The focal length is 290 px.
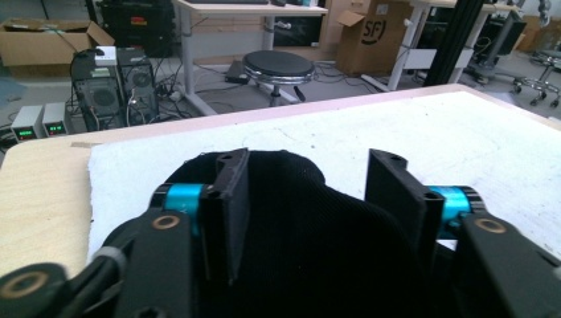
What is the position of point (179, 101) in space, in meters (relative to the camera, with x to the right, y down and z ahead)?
(-0.654, -0.368, 1.850)

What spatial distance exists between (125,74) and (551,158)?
1570mm

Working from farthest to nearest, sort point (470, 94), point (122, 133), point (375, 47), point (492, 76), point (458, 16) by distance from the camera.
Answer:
point (492, 76), point (375, 47), point (458, 16), point (470, 94), point (122, 133)

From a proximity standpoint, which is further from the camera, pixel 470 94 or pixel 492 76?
pixel 492 76

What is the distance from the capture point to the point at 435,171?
396mm

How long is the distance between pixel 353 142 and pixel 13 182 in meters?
0.423

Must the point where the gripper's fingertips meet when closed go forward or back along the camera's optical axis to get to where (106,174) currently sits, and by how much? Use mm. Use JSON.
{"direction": "forward", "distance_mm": 205}

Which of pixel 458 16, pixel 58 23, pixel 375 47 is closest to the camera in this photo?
pixel 458 16

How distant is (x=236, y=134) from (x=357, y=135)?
0.190m

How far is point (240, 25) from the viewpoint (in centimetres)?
183.5

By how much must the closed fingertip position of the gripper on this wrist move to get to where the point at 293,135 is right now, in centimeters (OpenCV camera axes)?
(0.9, -4.1, 31.8)

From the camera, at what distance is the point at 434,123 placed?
52.3 centimetres

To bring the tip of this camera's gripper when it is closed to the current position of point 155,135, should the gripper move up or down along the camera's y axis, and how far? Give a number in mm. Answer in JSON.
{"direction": "up", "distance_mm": 40}

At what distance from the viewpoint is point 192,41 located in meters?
1.710

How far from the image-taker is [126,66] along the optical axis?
138.3 centimetres

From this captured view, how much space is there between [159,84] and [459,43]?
5.609 feet

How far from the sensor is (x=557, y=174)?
429 mm

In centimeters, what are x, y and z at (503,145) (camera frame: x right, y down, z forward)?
(38.1, -2.3, 48.6)

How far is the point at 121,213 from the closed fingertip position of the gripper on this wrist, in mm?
237

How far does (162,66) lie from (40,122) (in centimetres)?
120.2

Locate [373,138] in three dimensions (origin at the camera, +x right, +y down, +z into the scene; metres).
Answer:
(0.146, -0.032, 0.452)

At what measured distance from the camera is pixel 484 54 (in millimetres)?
3233

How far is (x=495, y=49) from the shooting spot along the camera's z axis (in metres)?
3.142

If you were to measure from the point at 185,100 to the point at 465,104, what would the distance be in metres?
1.627

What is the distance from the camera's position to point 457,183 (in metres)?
0.381

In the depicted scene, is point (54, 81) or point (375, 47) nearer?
point (54, 81)
